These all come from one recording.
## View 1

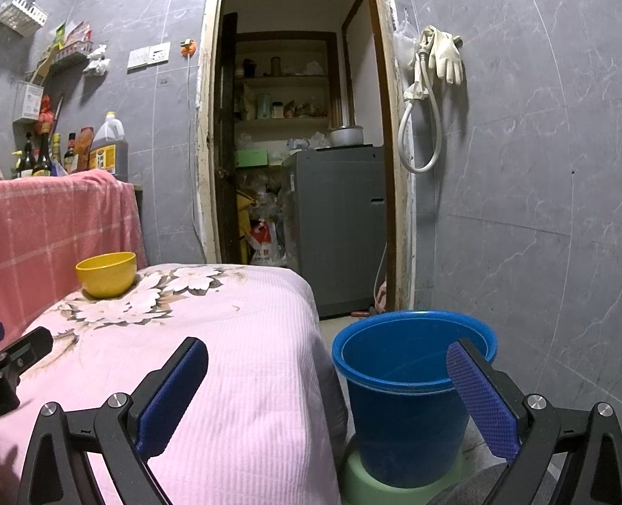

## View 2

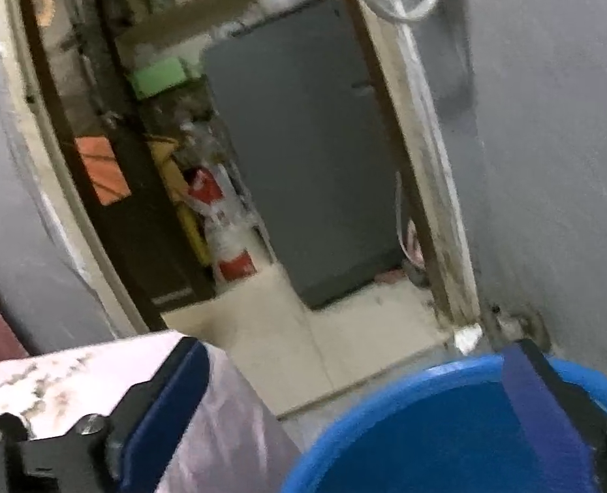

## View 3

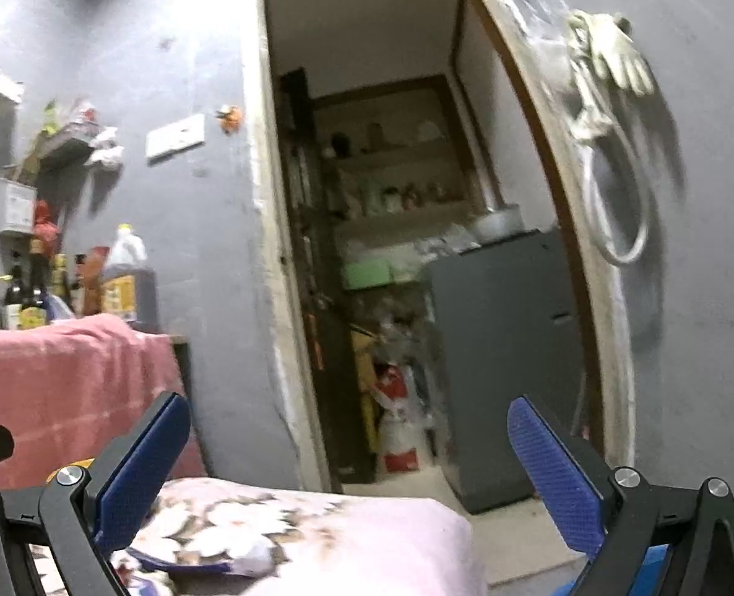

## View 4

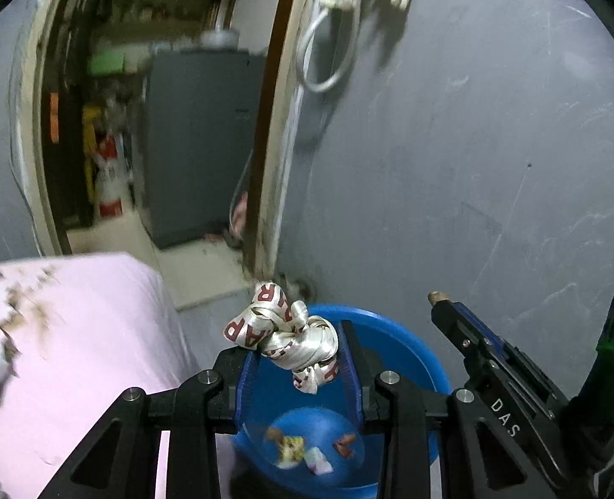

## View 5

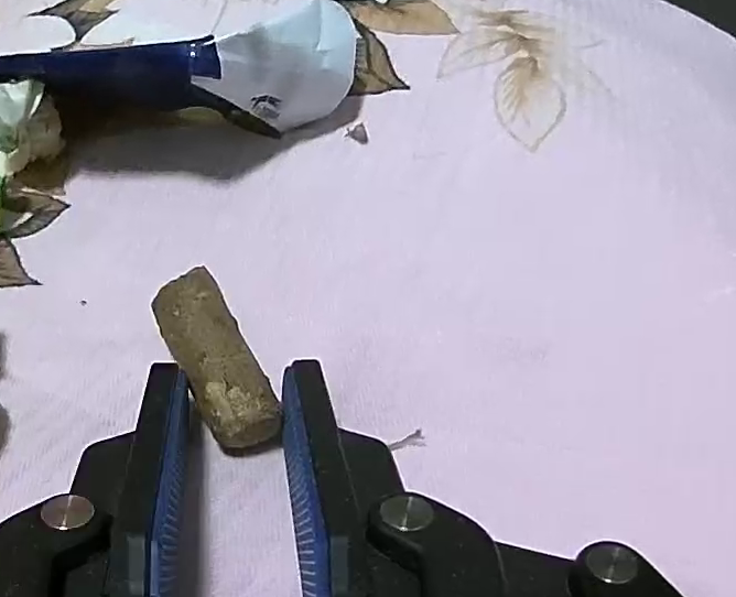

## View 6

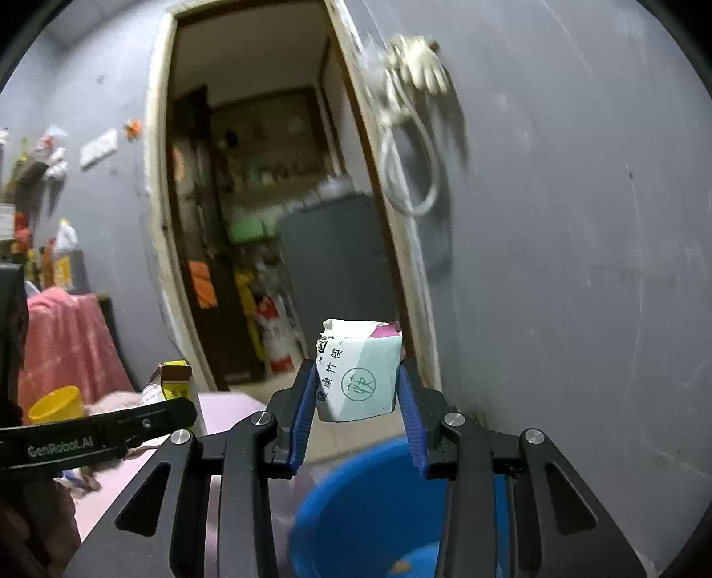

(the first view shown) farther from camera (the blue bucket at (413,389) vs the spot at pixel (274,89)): The spot at pixel (274,89).
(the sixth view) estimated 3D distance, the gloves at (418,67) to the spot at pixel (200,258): 143.3 cm.
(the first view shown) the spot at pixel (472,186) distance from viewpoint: 78.3 cm.
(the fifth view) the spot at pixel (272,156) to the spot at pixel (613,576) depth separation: 9.2 cm.
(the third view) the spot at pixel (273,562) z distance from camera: 25.9 cm.
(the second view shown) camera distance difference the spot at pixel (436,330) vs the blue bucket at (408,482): 63.2 cm.
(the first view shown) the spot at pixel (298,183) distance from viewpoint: 129.2 cm.
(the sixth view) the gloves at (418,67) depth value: 46.1 cm.
